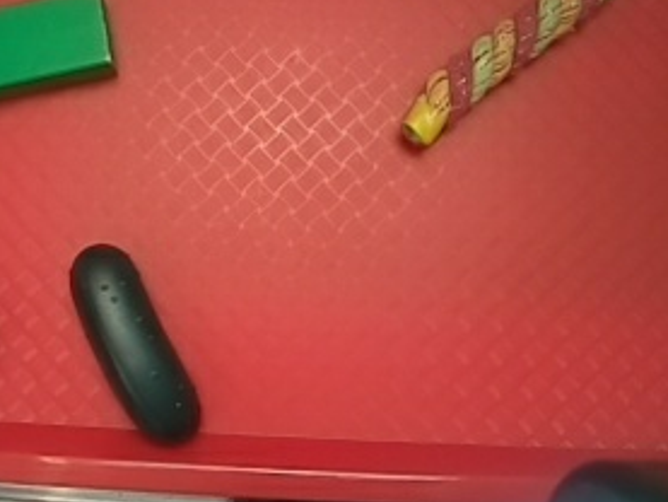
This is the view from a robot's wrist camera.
**So how far away from us is the dark blue capsule at (x=131, y=341) in this picture? A rough figure will do. Reply in plain English.**
Around 25 cm.

**I want to know how far the flat green block at (x=27, y=47) is from the camera. A rough figure will do. Reply in plain English.**
I'd say 26 cm.

**How far apart are the point at (x=61, y=481) and the dark blue capsule at (x=131, y=341) in real space, point to point? A rough figure will do. Reply in plain English.**
Straight line: 6 cm.

**What distance is the point at (x=447, y=276) from the camera at? A rough figure will do. Reply in plain English.**
The point at (x=447, y=276) sits about 29 cm away.

**The point at (x=297, y=216): less than 40 cm from camera? Return a boolean.**
True

**Is the point at (x=642, y=327) or is the point at (x=61, y=481) the farther one from the camera? Reply in plain English.**
The point at (x=642, y=327) is more distant.

**What depth would a depth sensor at the camera report for the point at (x=223, y=112)? A rough figure will do. Reply in plain English.**
It's roughly 29 cm from the lens.

